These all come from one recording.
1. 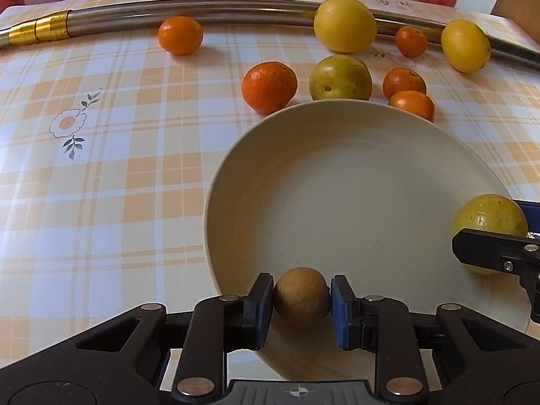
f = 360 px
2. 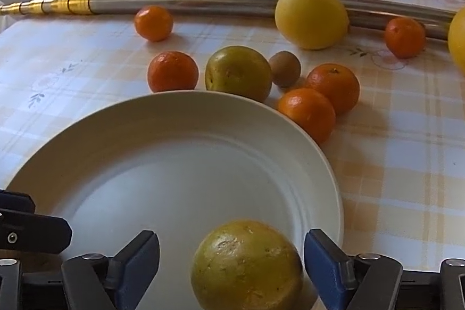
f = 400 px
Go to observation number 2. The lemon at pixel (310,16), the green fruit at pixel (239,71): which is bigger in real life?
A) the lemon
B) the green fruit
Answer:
A
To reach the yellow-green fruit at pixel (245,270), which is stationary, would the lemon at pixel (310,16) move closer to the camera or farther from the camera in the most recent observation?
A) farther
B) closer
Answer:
B
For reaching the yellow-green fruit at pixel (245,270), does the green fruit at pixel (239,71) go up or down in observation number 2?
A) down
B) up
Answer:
A
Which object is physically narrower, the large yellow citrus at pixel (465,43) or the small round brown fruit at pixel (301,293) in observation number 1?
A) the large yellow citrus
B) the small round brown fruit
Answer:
B
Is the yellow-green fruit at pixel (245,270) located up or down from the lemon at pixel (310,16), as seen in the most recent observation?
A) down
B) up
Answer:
A
